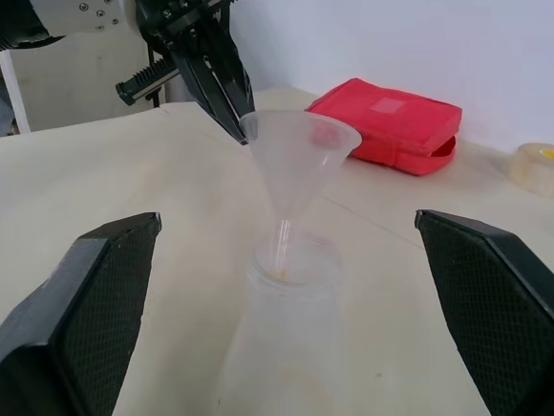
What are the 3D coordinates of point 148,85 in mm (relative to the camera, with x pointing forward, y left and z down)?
(258, 89, -85)

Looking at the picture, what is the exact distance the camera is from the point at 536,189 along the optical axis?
53.1cm

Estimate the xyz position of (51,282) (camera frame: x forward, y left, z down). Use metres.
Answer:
(0.063, 0.038, 0.013)

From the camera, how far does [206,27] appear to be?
0.231 metres

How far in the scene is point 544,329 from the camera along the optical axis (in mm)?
59

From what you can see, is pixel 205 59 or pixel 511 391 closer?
pixel 511 391

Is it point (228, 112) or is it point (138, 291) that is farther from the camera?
point (228, 112)

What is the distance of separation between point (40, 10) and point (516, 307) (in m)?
0.305

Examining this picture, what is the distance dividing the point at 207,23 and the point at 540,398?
24.0cm

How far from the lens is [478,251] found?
0.242ft

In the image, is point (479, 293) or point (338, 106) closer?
point (479, 293)

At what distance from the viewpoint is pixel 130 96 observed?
26.0cm

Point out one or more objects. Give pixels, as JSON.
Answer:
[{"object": "bottle", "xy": [291, 357]}, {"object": "funnel", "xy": [298, 171]}]

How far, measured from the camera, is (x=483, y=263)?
0.072 meters

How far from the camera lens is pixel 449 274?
0.280ft

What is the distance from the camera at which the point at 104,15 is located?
0.247 m

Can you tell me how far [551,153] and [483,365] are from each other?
0.625 metres

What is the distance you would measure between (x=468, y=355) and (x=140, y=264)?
73 mm
